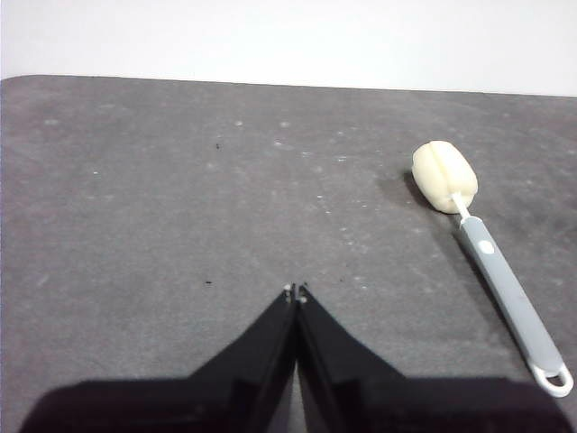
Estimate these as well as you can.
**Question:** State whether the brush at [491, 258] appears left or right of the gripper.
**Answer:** For the brush at [491, 258], it's right.

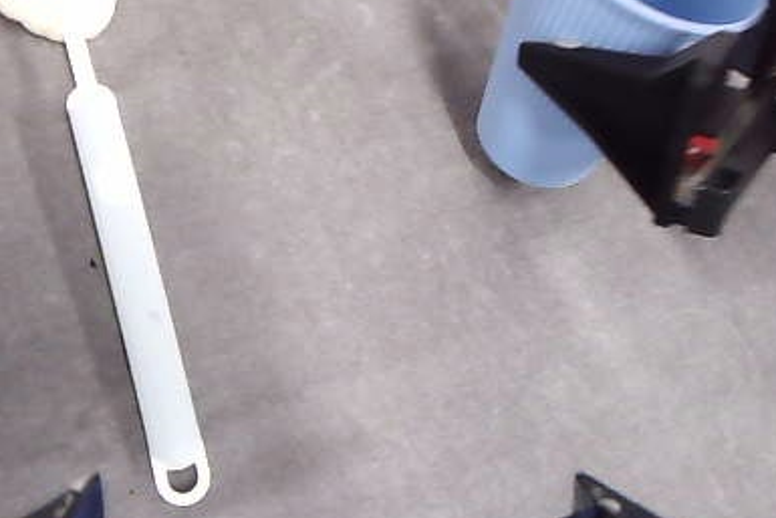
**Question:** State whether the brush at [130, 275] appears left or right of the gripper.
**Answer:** For the brush at [130, 275], it's left.

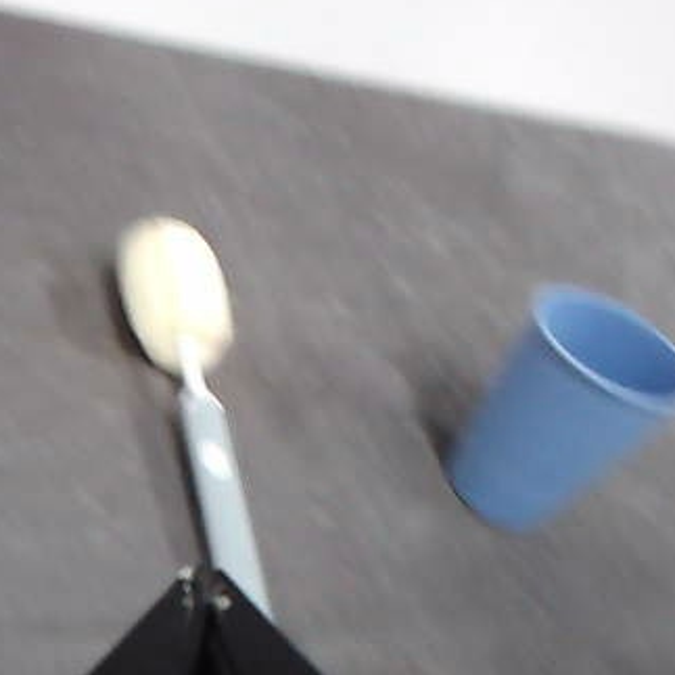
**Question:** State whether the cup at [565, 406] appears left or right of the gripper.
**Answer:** For the cup at [565, 406], it's right.

